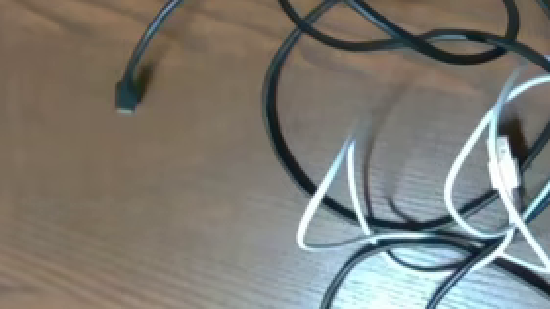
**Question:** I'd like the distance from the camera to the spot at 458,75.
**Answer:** 320 mm

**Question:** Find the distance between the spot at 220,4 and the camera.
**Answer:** 377 mm

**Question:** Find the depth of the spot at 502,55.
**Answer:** 309 mm

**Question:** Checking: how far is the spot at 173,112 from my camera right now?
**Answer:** 400 mm

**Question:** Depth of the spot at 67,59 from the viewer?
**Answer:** 431 mm

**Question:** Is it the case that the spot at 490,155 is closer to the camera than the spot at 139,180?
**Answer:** yes

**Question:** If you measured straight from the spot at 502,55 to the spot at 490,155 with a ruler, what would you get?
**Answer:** 51 mm

